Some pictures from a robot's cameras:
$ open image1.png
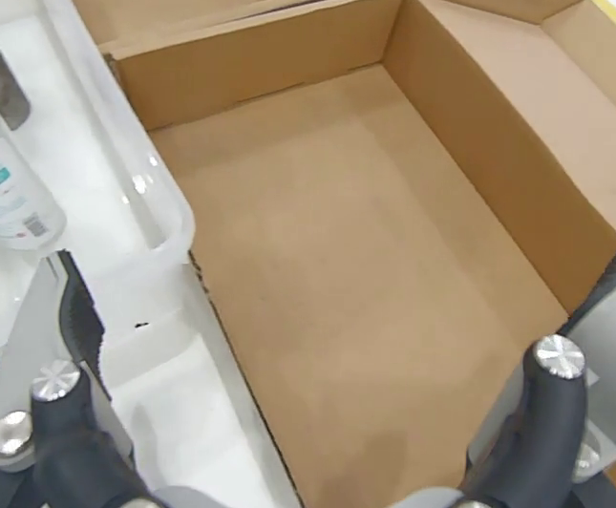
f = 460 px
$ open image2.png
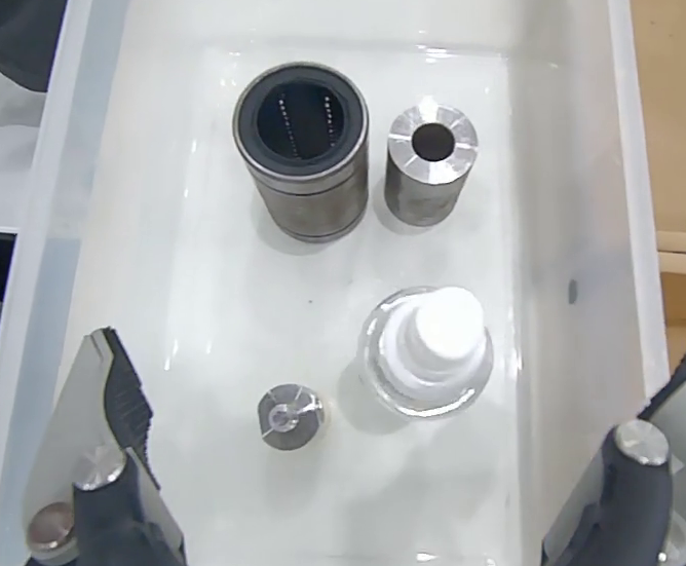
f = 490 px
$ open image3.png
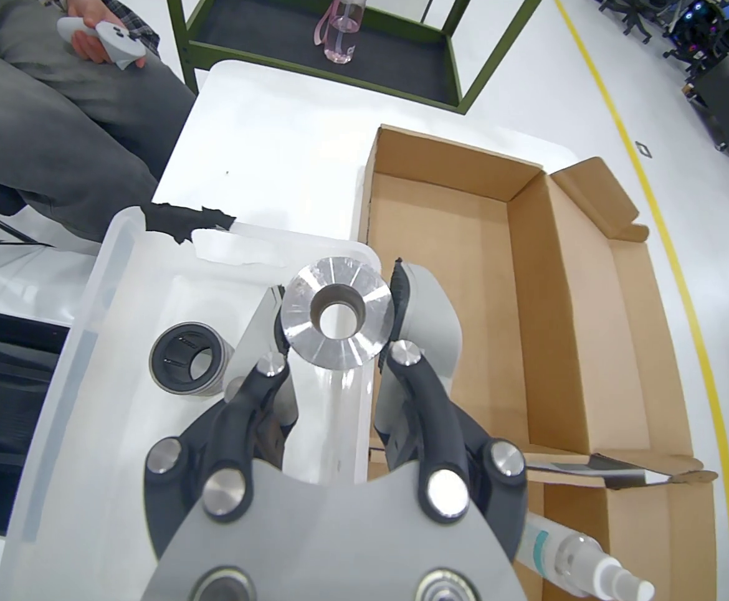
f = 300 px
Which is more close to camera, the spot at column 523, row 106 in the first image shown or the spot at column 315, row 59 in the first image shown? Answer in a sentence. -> The spot at column 523, row 106 in the first image shown is closest.
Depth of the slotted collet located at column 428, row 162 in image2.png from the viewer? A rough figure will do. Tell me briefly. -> Approximately 20 cm.
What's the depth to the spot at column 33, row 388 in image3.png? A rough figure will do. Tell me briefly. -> About 46 cm from the camera.
